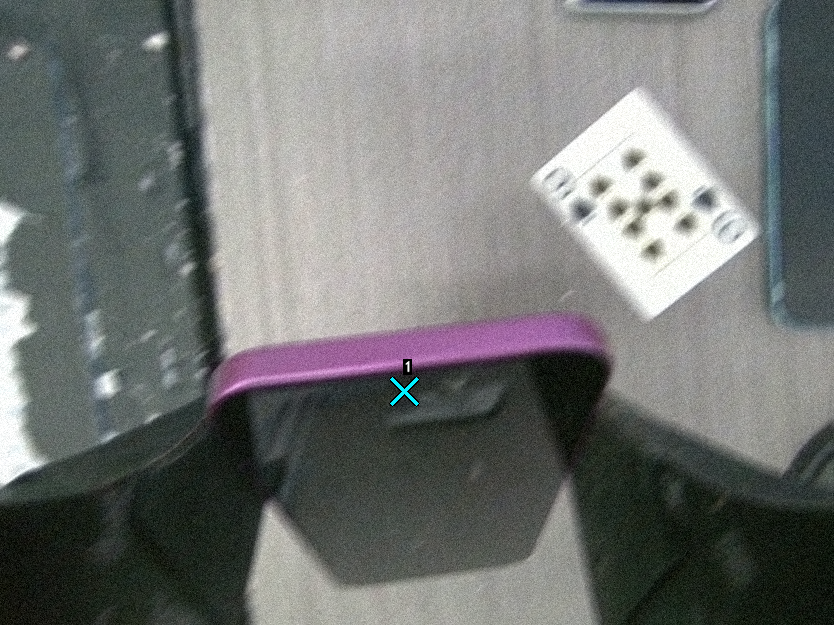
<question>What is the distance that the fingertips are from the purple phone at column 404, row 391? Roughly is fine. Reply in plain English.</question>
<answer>52 mm from the fingertips.</answer>
